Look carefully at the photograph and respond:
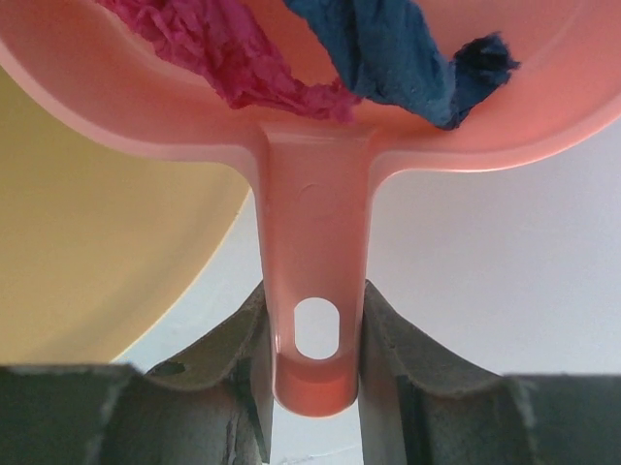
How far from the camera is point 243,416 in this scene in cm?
6.4

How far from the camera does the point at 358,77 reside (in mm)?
86

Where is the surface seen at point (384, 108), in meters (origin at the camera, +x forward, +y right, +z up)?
(0.096, 0.017, 0.029)

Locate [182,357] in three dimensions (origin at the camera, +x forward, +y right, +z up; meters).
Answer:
(0.077, -0.023, -0.023)

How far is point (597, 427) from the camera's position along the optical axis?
31mm

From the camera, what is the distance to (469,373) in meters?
0.068

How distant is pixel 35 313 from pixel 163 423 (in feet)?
0.540

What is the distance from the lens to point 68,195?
19.1cm

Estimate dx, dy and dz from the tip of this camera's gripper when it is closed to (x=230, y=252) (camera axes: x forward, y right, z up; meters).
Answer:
(0.084, -0.047, 0.006)

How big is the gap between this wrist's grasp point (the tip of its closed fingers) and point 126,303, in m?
0.084

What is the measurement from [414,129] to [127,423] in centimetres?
8.1

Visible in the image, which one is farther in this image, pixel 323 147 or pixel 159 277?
pixel 159 277

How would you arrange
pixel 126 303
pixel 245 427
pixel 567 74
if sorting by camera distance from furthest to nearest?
pixel 126 303 > pixel 567 74 > pixel 245 427

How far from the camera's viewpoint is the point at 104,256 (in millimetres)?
185

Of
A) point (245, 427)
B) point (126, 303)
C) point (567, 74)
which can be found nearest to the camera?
point (245, 427)

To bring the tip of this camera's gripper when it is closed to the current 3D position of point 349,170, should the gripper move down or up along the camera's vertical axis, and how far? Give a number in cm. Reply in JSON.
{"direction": "up", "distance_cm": 3.1}

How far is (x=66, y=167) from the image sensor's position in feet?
0.629

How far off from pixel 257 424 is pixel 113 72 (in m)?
0.086

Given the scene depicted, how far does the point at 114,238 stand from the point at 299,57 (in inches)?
5.12

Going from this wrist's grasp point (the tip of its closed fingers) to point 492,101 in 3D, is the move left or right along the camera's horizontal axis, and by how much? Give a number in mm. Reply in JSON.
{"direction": "right", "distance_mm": 40}

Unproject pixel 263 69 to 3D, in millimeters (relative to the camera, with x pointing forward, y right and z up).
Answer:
(93, -10, 37)

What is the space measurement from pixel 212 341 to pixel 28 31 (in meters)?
0.075

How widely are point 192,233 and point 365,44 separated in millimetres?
126

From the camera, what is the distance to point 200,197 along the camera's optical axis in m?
0.189

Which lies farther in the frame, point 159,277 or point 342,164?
point 159,277

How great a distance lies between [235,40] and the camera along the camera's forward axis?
91 mm
